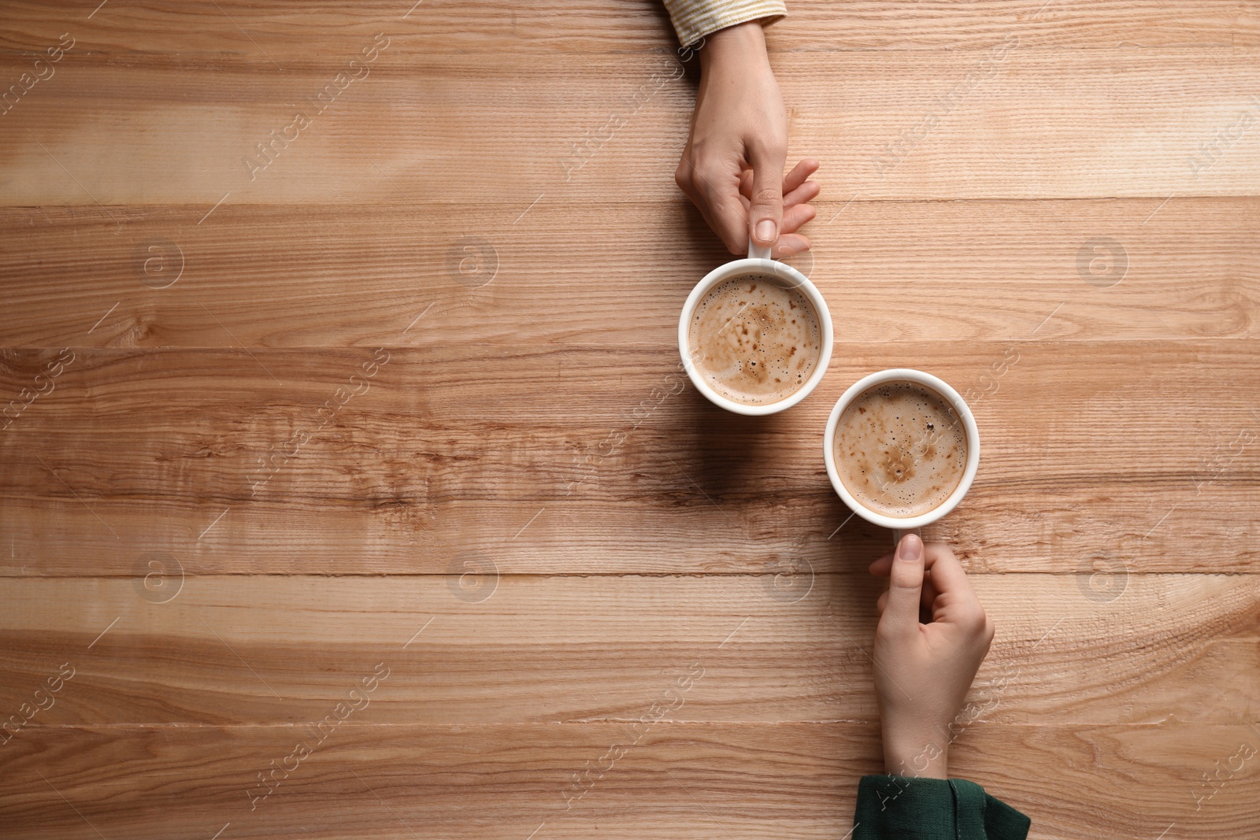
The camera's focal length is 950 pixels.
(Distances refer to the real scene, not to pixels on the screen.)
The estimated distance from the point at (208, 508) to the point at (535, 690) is 233 millimetres.
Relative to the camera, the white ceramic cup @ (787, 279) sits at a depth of 542 millimetres.
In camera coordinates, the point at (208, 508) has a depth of 592 millimetres.
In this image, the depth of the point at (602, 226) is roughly 597 millimetres.
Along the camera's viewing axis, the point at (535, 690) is 581 millimetres out.
